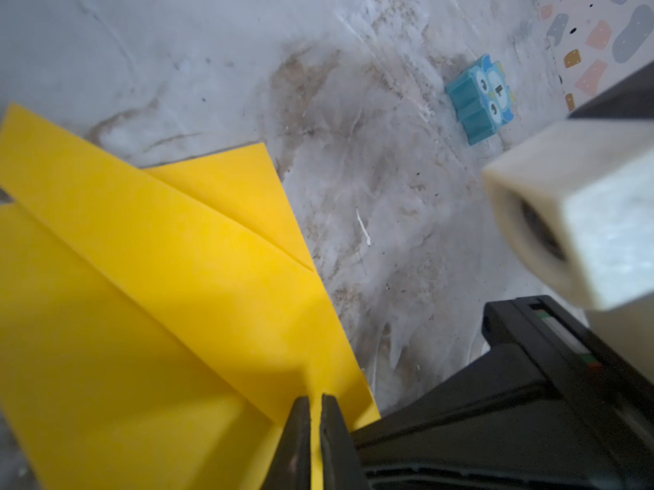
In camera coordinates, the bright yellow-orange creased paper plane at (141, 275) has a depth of 8.1 cm.
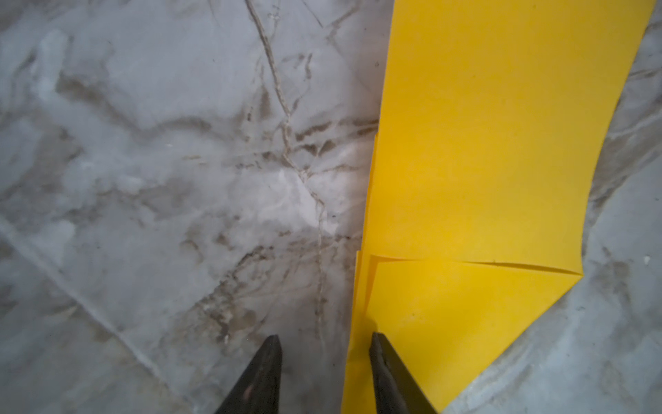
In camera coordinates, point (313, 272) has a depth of 9.9 cm.
